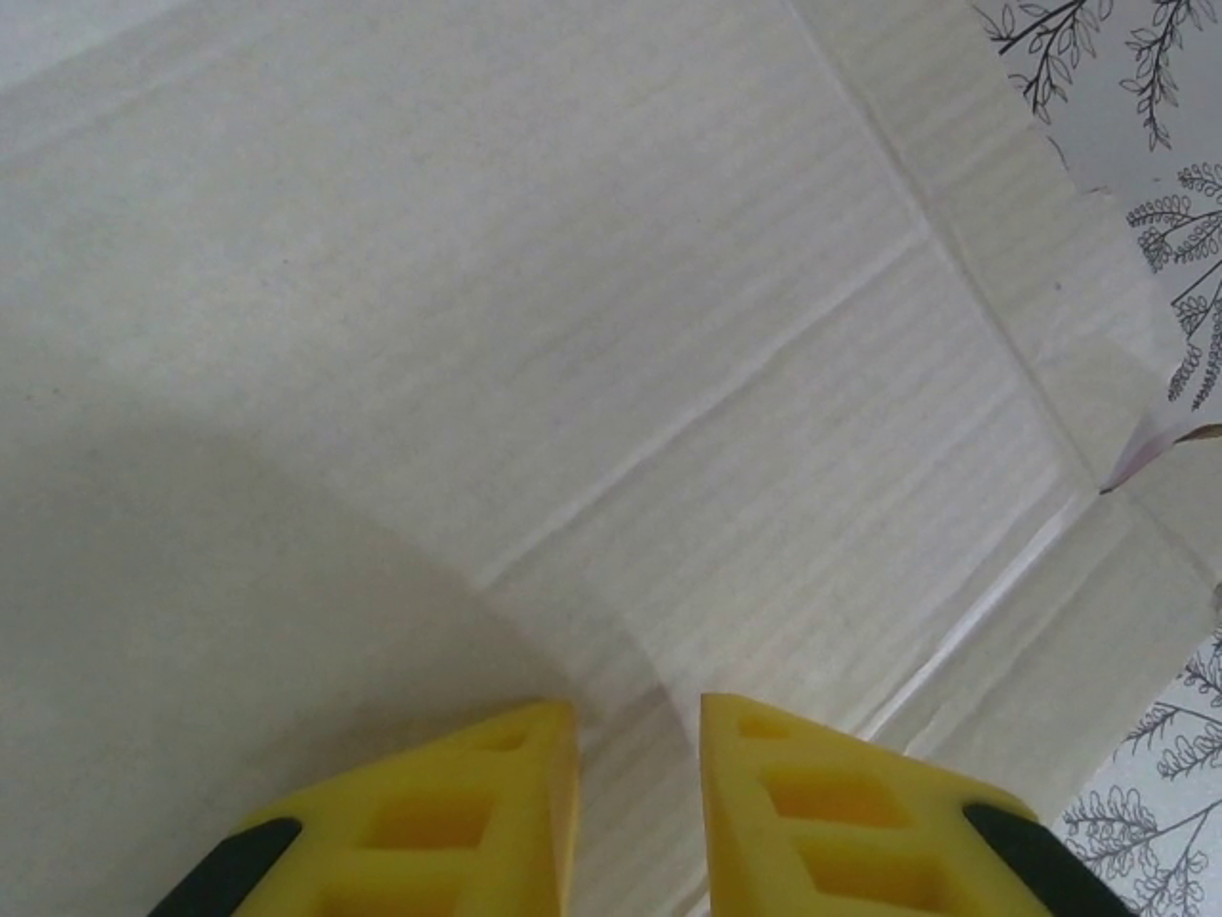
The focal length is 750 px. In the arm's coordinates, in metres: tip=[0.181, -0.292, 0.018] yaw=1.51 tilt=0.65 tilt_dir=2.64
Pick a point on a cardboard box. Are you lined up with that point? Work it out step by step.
Cardboard box: at (625, 358)
Spot straight below the gripper: (620, 724)
Gap right in the image ≈ 0.001 m
Gap up in the image ≈ 0.049 m
Image right, in the arm's axes = (cos(yaw), sin(yaw)) = (cos(1.51), sin(1.51)) = (0.061, 0.998)
Image up, in the arm's axes = (-sin(yaw), cos(yaw)) = (-0.998, 0.061)
Move = gap right * image right + gap up * image up = 0.001 * (0.061, 0.998) + 0.049 * (-0.998, 0.061) = (-0.049, 0.004) m
Target = tip + move = (0.181, -0.292) + (-0.049, 0.004) = (0.132, -0.288) m
Length of the move = sqrt((-0.049)^2 + 0.004^2) = 0.049 m
Lined up (within 0.02 m)? 0.049 >= 0.02, so no
